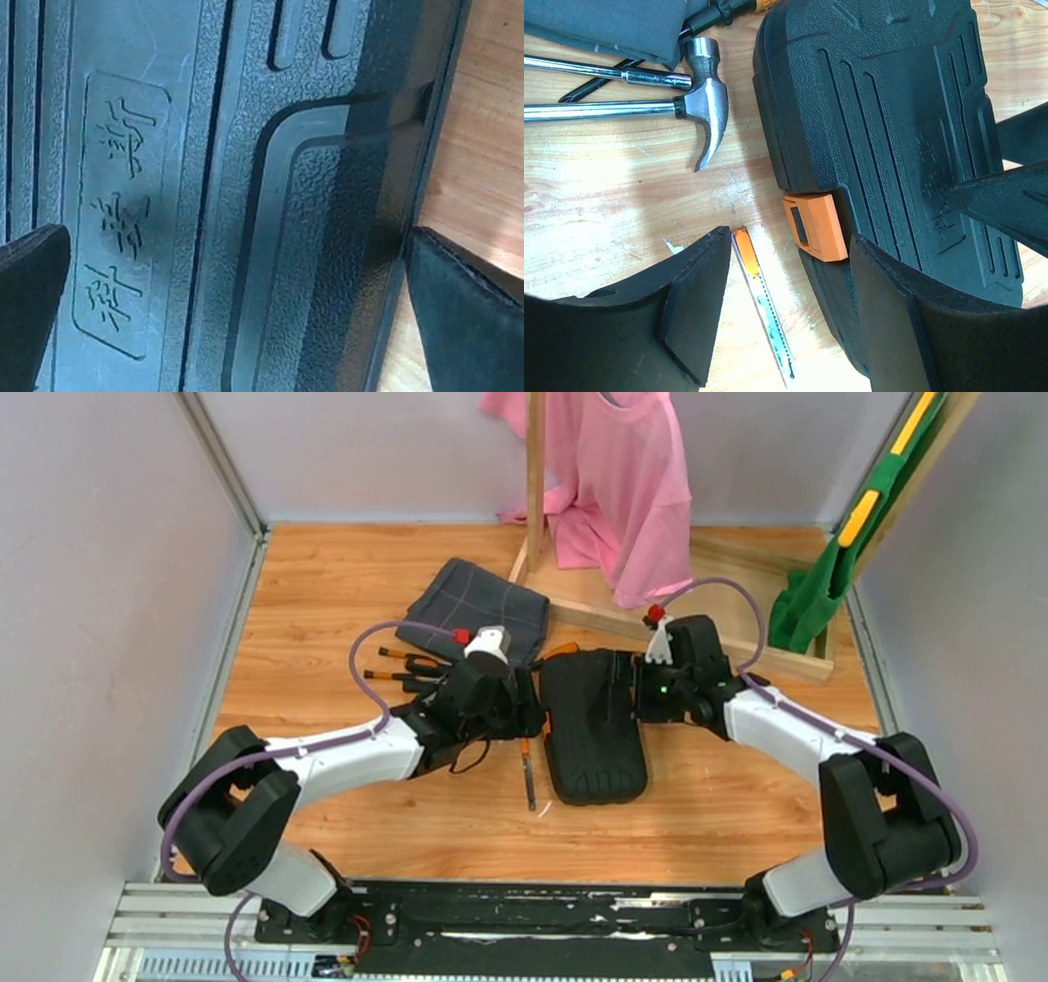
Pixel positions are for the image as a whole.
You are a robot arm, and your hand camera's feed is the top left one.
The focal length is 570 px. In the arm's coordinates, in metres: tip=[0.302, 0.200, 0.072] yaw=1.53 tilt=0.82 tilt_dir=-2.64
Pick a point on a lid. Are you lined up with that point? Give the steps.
Lid: at (205, 113)
Spot straight below the gripper: (234, 240)
Gap right in the image ≈ -0.001 m
Gap up in the image ≈ 0.034 m
Image right, in the arm's axes = (cos(yaw), sin(yaw)) = (cos(1.53), sin(1.53)) = (0.041, 0.999)
Image up, in the arm's axes = (-sin(yaw), cos(yaw)) = (-0.999, 0.041)
Move = gap right * image right + gap up * image up = -0.001 * (0.041, 0.999) + 0.034 * (-0.999, 0.041) = (-0.034, 0.000) m
Goal = tip + move = (0.302, 0.200) + (-0.034, 0.000) = (0.268, 0.200) m
Distance to move = sqrt((-0.034)^2 + 0.000^2) = 0.034 m
Lined up (within 0.02 m)? 0.034 >= 0.02, so no
